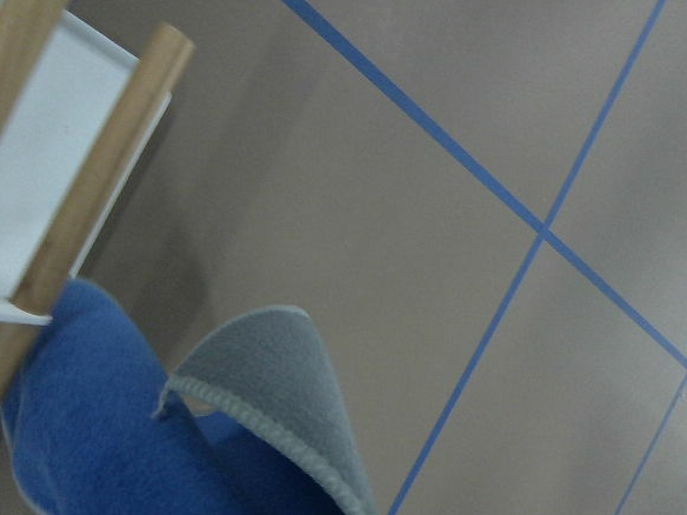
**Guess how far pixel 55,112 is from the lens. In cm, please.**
27.6

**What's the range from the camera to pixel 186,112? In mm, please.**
312

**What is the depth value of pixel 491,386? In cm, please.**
51.6

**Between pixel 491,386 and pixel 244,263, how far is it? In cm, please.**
28.5

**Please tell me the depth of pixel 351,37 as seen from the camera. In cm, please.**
35.6

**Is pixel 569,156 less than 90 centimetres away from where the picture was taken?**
yes

